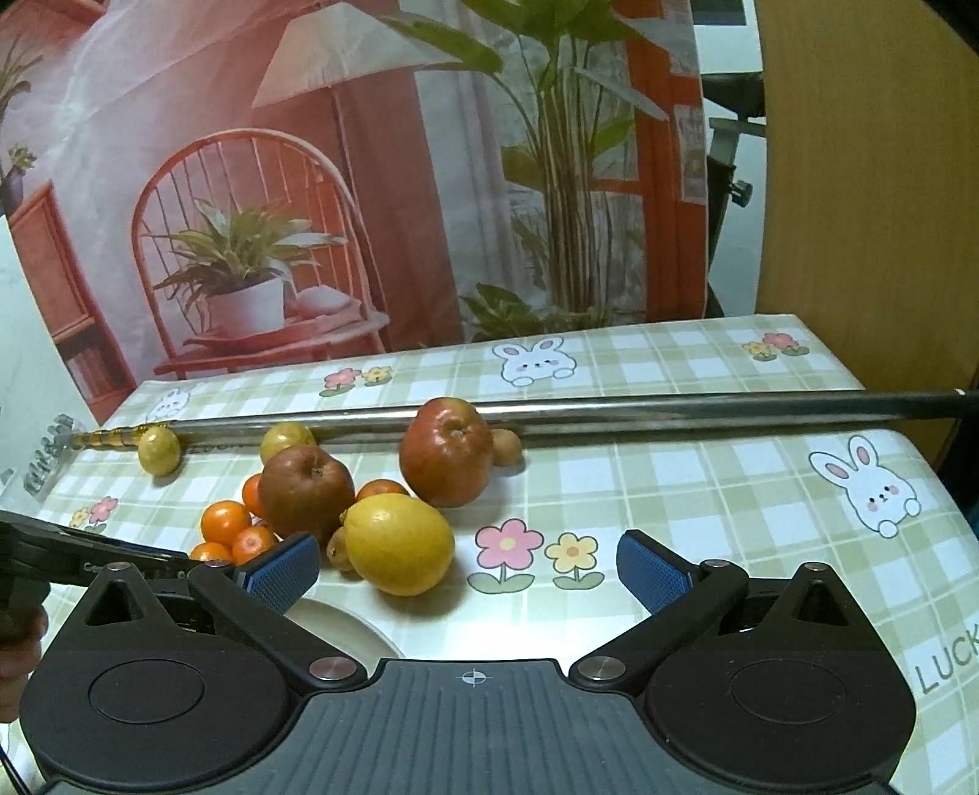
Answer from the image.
**Question:** Which side, left or right, should the arm veer to deliberately nudge the plate at (328, 622)?
A. left
B. right
**Answer:** A.

**Question:** Which way should the wrist camera pan, left or right, to push the plate at (328, 622) out of the image soonest?
A. left
B. right
**Answer:** B.

